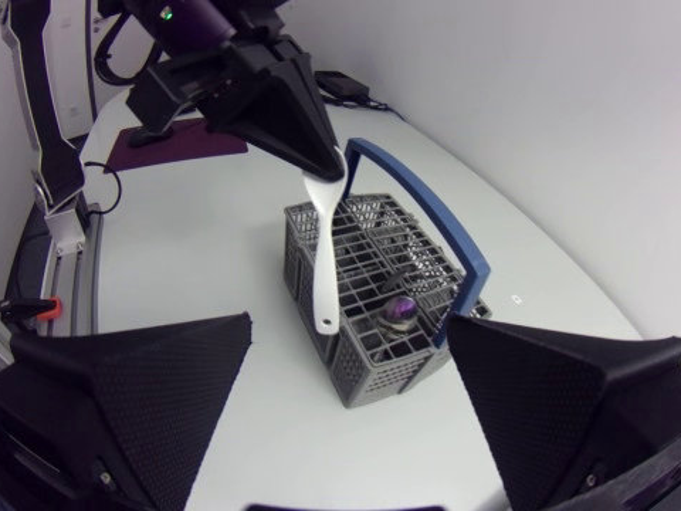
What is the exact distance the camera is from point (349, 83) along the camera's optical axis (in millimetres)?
1060

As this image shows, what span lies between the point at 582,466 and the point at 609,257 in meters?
0.734

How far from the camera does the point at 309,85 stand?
16.7 cm

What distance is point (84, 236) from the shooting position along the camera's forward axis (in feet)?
1.224

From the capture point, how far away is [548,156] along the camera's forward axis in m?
0.610

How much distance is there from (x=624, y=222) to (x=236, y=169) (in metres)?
0.831

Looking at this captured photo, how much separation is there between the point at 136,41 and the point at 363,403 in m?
2.565

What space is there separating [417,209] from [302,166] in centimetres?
48.6

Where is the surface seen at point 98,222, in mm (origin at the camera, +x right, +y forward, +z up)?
(-403, 424, 49)

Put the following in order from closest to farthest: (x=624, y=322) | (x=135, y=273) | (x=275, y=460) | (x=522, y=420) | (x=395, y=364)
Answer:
1. (x=522, y=420)
2. (x=395, y=364)
3. (x=275, y=460)
4. (x=135, y=273)
5. (x=624, y=322)

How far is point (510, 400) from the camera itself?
0.207 feet

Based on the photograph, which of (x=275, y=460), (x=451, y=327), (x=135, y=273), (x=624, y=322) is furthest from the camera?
(x=624, y=322)

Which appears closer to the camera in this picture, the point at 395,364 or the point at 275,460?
the point at 395,364

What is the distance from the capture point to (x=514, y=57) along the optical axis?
0.589 meters

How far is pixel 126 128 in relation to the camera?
0.714m

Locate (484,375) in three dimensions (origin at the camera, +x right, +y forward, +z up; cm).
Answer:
(3.8, 7.5, -3.2)

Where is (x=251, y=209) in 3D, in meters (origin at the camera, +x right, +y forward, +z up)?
(-0.156, 0.547, 0.080)

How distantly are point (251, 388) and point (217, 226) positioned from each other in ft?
0.916

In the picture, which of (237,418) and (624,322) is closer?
(237,418)

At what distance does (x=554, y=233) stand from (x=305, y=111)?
724 millimetres

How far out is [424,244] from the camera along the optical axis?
1.206 feet

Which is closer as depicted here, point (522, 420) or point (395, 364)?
point (522, 420)

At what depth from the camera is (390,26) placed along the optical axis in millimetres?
916
